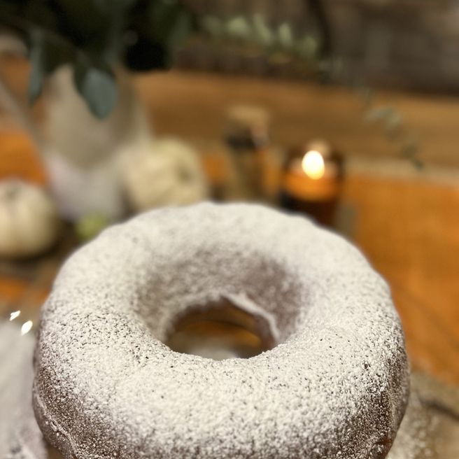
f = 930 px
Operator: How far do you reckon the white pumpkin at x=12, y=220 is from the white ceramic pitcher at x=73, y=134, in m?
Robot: Best guess: 0.102 m.
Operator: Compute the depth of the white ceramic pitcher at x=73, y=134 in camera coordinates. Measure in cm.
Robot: Roughly 90.5 cm from the viewpoint.
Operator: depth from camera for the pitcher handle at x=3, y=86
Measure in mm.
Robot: Somewhere near 870 mm.
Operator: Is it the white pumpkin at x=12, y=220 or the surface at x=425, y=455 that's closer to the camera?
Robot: The surface at x=425, y=455 is closer to the camera.
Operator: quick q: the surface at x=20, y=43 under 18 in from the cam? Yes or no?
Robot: no
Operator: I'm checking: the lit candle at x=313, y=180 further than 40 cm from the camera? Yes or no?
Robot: yes
